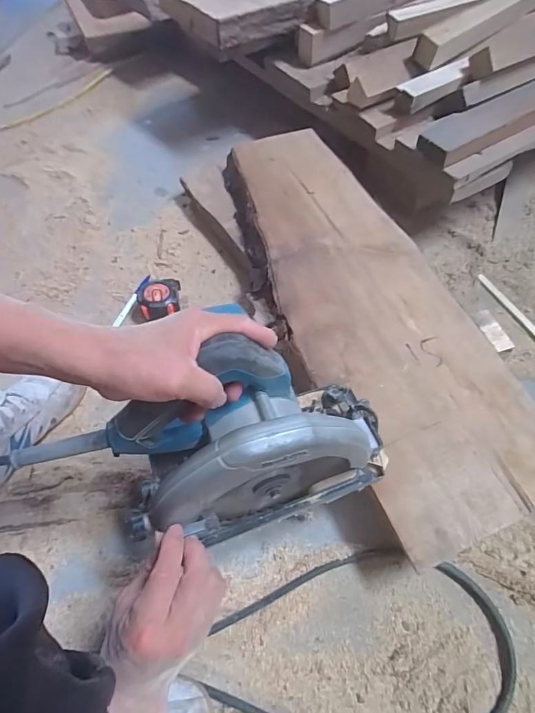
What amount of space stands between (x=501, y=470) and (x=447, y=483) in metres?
0.06

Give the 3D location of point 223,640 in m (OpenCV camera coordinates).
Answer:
(-0.048, 0.317, 0.435)

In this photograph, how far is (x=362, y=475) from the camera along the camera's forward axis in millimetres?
443

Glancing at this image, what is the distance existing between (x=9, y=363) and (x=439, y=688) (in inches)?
19.39

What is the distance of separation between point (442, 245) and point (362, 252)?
214 millimetres

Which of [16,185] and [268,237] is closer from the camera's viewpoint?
[268,237]

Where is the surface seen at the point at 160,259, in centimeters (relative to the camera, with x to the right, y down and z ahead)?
(-19.3, -17.4, 78.2)

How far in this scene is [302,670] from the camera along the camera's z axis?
1.348ft

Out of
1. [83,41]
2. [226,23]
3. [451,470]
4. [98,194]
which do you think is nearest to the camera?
[451,470]

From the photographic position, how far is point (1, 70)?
50.80 inches

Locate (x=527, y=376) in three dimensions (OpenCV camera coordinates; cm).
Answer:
(39.3, 3.1, 58.5)

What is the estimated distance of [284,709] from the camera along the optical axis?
0.39 m

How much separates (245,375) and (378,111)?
64.9 cm

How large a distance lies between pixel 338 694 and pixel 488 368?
1.350 ft

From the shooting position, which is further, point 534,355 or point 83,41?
point 83,41

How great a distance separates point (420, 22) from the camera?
80.0 cm

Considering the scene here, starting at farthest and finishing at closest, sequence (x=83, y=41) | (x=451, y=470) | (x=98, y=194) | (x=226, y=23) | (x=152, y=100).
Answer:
(x=83, y=41) → (x=152, y=100) → (x=98, y=194) → (x=226, y=23) → (x=451, y=470)

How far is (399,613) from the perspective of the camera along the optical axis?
431 millimetres

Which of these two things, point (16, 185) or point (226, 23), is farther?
point (16, 185)

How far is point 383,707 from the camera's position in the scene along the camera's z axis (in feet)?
1.26

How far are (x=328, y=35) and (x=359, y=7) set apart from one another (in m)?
0.09

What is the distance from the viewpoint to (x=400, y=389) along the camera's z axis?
50.1 centimetres

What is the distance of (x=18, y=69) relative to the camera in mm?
1288
